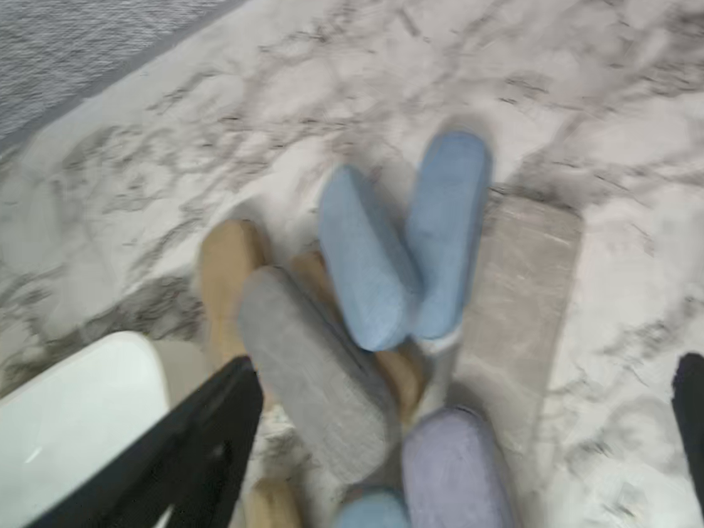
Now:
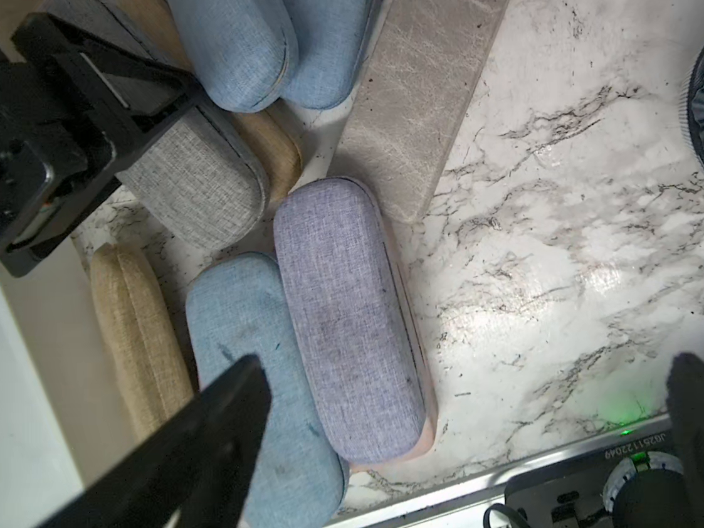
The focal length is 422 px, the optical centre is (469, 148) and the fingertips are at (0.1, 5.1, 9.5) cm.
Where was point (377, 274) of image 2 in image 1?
[497, 513]
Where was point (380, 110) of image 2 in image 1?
[486, 339]
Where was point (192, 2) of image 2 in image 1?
[345, 265]
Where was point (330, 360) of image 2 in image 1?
out of view
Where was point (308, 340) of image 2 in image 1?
out of view
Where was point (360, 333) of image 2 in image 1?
out of view
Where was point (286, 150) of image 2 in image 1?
[410, 377]
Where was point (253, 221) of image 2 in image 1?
[387, 451]
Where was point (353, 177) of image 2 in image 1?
[468, 406]
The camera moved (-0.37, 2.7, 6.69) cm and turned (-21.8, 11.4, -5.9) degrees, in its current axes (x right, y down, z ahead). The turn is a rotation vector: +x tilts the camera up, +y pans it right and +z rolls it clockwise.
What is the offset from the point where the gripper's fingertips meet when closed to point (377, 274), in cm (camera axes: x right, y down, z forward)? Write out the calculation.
In image 1: (497, 513)
Lens distortion: small, but non-square pixels can throw off triangulation
Depth by eye ≈ 24.2 cm
Right of the camera ≈ -5.3 cm
Down from the camera ≈ 6.8 cm
From the fingertips = (right, down, depth) - fingertips = (-5.3, 6.8, 24.2) - (0.1, 5.1, 9.5) = (-5.4, 1.7, 14.7) cm
Between the fingers? no
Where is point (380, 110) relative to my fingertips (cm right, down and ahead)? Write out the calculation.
In image 1: (486, 339)
Lens distortion: small, but non-square pixels can throw off triangulation
Depth by eye ≈ 26.7 cm
Right of the camera ≈ -5.7 cm
Down from the camera ≈ -2.2 cm
From the fingertips = (right, down, depth) - fingertips = (-5.7, -2.2, 26.7) - (0.1, 5.1, 9.5) = (-5.8, -7.3, 17.2) cm
Between the fingers? no
